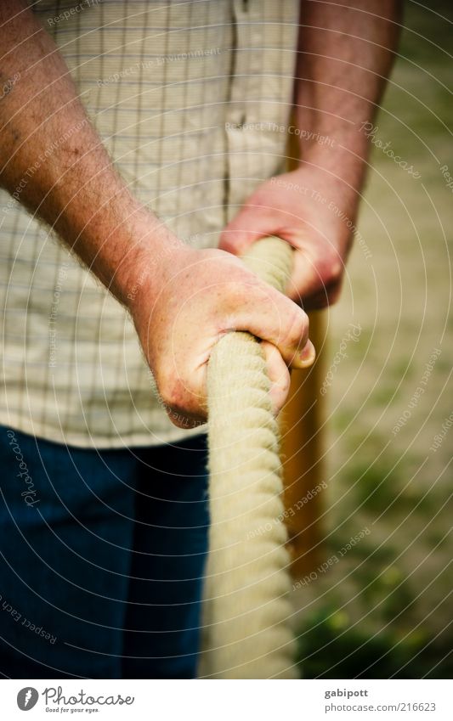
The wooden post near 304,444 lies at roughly 1.149 meters from the camera.
